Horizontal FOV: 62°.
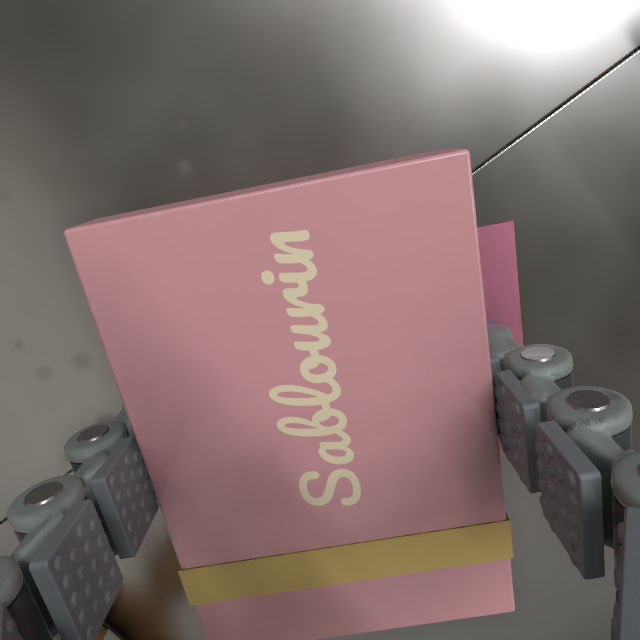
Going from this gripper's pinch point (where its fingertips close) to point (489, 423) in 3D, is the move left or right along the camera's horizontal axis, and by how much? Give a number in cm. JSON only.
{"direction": "right", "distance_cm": 4.0}

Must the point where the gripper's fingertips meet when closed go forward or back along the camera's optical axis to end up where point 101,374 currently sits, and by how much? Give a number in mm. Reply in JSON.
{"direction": "forward", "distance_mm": 20}

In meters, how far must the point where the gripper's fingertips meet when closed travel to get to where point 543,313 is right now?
0.07

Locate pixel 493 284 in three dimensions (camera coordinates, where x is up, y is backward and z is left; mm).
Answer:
(10, -155, -51)

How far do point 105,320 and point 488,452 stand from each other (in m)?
0.10

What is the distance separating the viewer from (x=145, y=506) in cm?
12.8

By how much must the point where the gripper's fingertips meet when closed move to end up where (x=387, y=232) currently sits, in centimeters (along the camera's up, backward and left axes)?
(4.3, 3.7, -1.4)

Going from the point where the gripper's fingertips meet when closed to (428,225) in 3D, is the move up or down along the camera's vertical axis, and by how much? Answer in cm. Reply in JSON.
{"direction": "up", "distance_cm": 4.5}

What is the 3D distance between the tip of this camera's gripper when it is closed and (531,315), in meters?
0.07

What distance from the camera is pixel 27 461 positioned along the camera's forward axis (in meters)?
0.18

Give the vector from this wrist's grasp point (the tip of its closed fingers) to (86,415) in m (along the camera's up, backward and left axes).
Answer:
(-0.006, -0.025, 0.076)

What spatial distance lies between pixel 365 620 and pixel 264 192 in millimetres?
117

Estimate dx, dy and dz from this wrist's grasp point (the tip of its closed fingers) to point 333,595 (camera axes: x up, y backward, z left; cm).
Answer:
(-4.9, 0.5, -0.4)

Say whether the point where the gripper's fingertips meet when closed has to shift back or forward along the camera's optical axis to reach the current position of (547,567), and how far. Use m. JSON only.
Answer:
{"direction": "forward", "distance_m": 0.044}

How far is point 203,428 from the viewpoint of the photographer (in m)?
0.13

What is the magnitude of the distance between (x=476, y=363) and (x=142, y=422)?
0.08 meters

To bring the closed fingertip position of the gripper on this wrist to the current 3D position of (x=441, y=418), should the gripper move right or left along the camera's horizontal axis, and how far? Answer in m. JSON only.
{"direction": "right", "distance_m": 0.029}

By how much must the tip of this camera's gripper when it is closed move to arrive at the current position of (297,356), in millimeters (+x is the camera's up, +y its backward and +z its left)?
(17, 28, 5)

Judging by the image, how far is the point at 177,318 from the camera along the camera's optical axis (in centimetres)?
11.7

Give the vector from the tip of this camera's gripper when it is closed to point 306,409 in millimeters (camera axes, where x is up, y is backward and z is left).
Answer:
(4, 23, 3)
